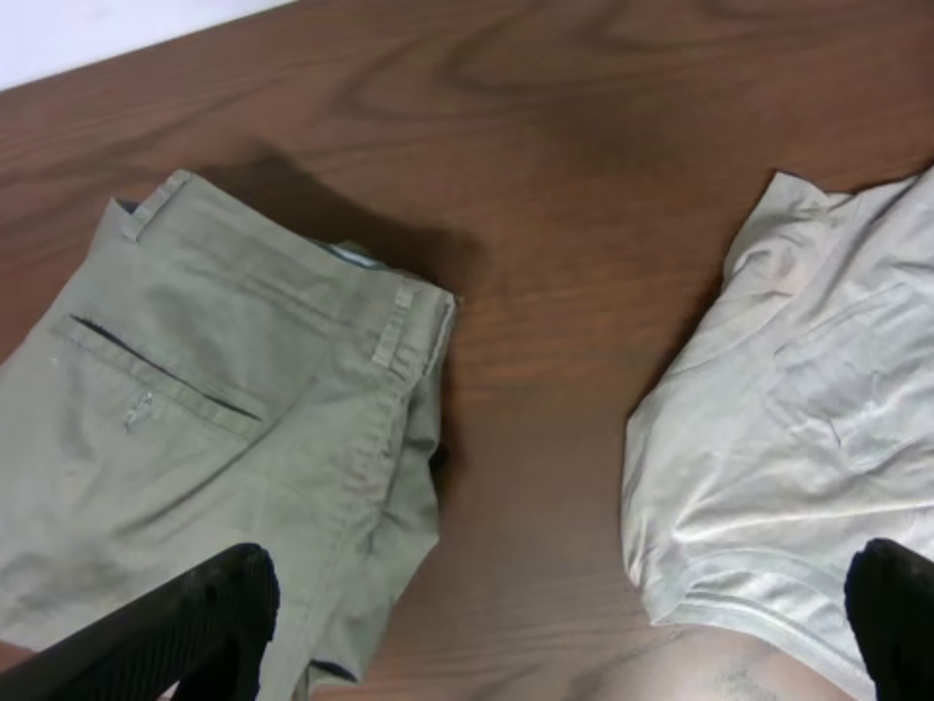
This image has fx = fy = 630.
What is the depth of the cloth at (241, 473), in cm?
35.1
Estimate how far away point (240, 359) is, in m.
0.351
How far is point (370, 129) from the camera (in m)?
0.490
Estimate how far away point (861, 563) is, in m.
0.094
